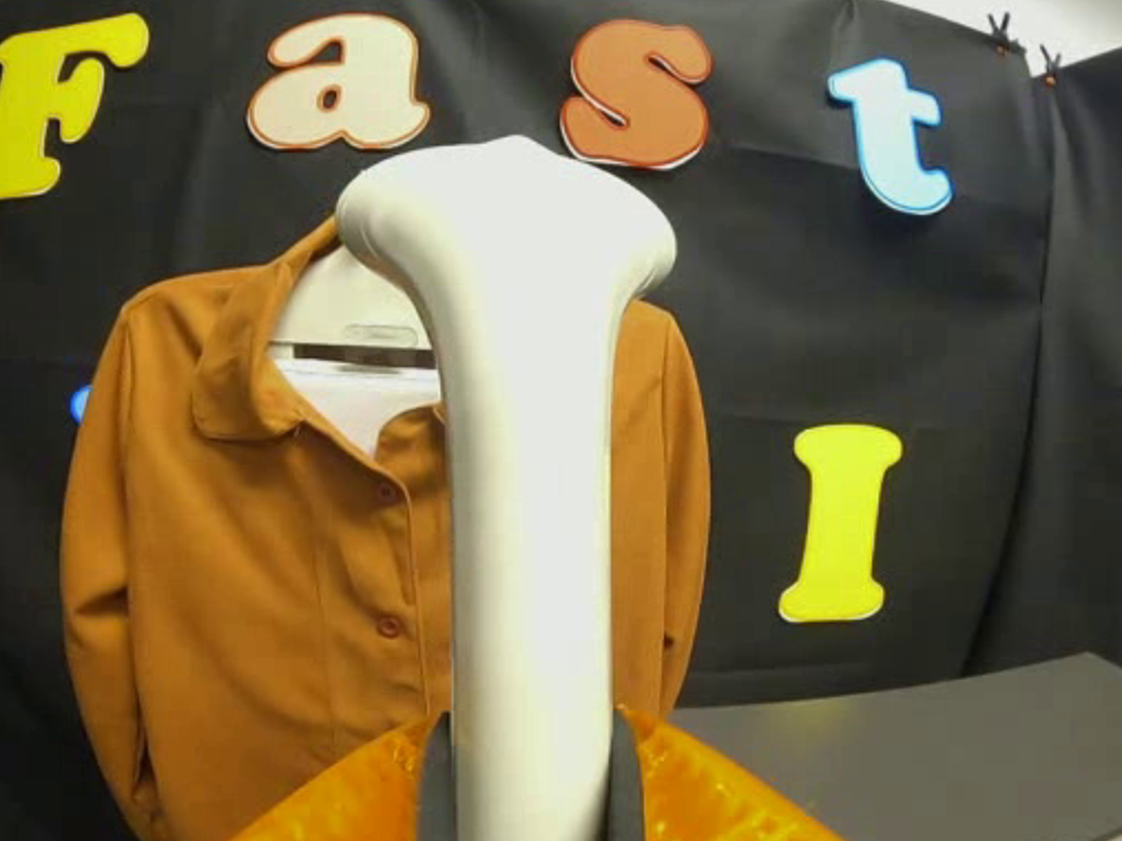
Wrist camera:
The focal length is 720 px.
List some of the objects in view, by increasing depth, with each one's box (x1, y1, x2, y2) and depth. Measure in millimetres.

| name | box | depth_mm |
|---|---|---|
| yellow letter | [248, 13, 429, 150] | 848 |
| yellow letter | [779, 425, 903, 622] | 924 |

